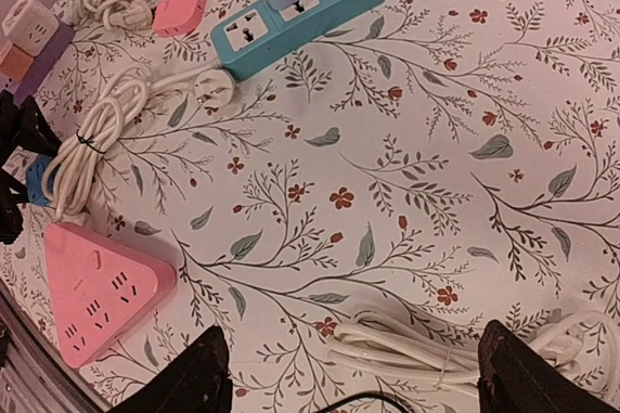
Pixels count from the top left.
Prompt: The gripper tips — how far from the white plug @ (215,86)?
Response: approximately 252 millimeters

Prompt: To center the gripper on the power strip @ (261,35), go left or right?
Response: left

Prompt: Robot, how far up or down in your own frame do you need to shift to line up with the power strip @ (261,35)?
Response: up 56 millimeters

